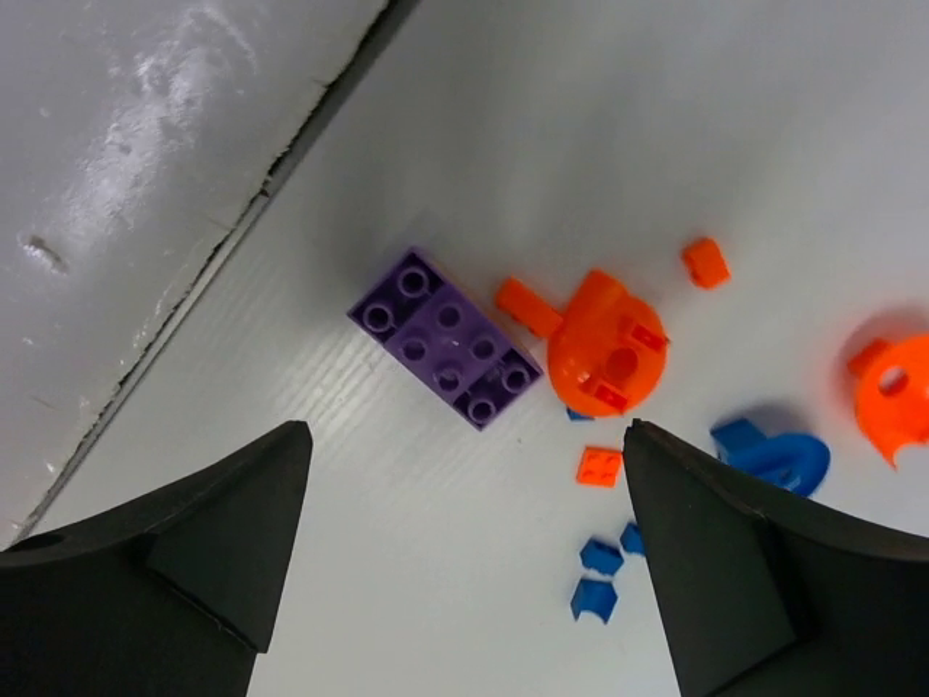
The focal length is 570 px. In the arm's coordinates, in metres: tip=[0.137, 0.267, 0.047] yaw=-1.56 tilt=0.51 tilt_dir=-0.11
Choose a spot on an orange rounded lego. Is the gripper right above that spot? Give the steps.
Orange rounded lego: at (891, 371)
Spot straight below the gripper: (455, 373)
Error right in the image: about 0.173 m
Error up in the image: about -0.011 m
Image right, in the arm's axes = (cos(yaw), sin(yaw)) = (cos(-1.56), sin(-1.56)) = (0.011, -1.000)
Image up, in the arm's axes = (-sin(yaw), cos(yaw)) = (1.000, 0.011)
Move = error right * image right + error up * image up = 0.173 * (0.011, -1.000) + (-0.011) * (1.000, 0.011) = (-0.009, -0.173) m
Target = tip + move = (0.137, 0.267) + (-0.009, -0.173) = (0.128, 0.094) m
Length of the move = sqrt((-0.009)^2 + (-0.173)^2) = 0.173 m
Lined up (within 0.02 m)? 0.173 >= 0.02, so no
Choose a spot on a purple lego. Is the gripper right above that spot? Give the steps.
Purple lego: at (414, 312)
Spot straight below the gripper: (455, 373)
Error right in the image: about -0.013 m
Error up in the image: about 0.021 m
Image right, in the arm's axes = (cos(yaw), sin(yaw)) = (cos(-1.56), sin(-1.56)) = (0.011, -1.000)
Image up, in the arm's axes = (-sin(yaw), cos(yaw)) = (1.000, 0.011)
Move = error right * image right + error up * image up = -0.013 * (0.011, -1.000) + 0.021 * (1.000, 0.011) = (0.021, 0.013) m
Target = tip + move = (0.137, 0.267) + (0.021, 0.013) = (0.158, 0.280) m
Length of the move = sqrt(0.021^2 + 0.013^2) = 0.025 m
Lined up (within 0.02 m)? 0.025 >= 0.02, so no
